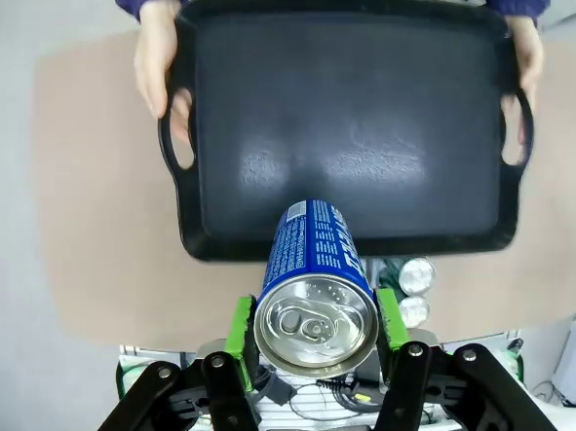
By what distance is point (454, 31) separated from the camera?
33.5 cm

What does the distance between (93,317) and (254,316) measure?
646 millimetres

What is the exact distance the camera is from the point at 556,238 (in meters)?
0.568

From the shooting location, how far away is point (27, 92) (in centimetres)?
140.4

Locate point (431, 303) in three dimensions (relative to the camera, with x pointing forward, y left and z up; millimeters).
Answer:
(595, -261, -159)

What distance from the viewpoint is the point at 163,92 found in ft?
1.060

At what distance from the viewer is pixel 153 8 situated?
309 mm

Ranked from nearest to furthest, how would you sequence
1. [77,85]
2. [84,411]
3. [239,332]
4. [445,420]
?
[239,332], [77,85], [445,420], [84,411]

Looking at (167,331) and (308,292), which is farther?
(167,331)

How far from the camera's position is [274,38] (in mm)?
349

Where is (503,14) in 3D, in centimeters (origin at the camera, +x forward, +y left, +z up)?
(30.9, -25.1, 23.5)

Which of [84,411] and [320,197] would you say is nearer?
[320,197]

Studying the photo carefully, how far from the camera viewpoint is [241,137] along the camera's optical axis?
37.2 centimetres

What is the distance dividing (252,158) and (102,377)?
1.951 meters

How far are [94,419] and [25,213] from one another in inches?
53.42

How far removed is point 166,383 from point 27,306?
220.9 cm

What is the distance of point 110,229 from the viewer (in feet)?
1.930
